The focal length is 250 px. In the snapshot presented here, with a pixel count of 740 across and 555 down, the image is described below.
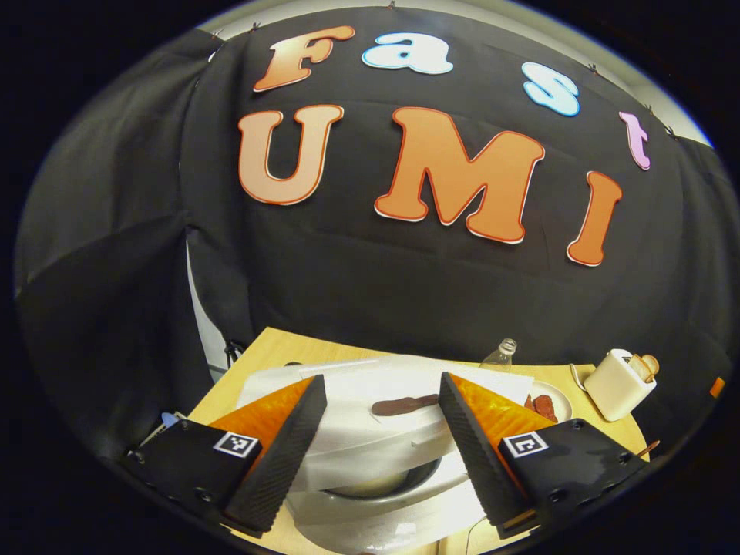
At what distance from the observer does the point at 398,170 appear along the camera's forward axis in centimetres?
48.5

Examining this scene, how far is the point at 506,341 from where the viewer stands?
36.8 centimetres

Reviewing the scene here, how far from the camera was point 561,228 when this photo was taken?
47.0 cm

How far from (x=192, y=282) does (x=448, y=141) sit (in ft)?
3.017

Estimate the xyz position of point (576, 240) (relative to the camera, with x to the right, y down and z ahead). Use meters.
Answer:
(0.540, -0.114, 0.471)

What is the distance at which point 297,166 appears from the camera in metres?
0.522

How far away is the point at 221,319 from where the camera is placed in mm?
801

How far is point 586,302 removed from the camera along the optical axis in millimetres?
527

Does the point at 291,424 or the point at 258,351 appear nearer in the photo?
the point at 291,424

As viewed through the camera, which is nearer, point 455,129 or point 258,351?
point 455,129

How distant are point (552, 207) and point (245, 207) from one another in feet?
2.661

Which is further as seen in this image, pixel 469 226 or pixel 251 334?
pixel 251 334

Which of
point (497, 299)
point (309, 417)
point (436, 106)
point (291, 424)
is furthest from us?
point (497, 299)

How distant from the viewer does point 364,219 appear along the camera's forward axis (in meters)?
0.549

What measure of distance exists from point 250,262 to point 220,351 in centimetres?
52.5

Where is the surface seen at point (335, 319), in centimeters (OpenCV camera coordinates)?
(-9.8, 13.5, 68.5)

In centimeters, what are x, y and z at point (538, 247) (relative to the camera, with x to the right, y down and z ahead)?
(41.5, -8.5, 50.3)

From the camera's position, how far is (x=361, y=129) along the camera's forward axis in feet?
1.504

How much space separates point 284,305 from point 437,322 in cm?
45.4

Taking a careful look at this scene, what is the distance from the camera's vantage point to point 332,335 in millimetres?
712

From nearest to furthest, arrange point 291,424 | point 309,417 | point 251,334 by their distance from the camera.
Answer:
point 291,424 → point 309,417 → point 251,334

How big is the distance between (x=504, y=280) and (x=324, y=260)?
1.511 feet

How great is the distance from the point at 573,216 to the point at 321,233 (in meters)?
0.648
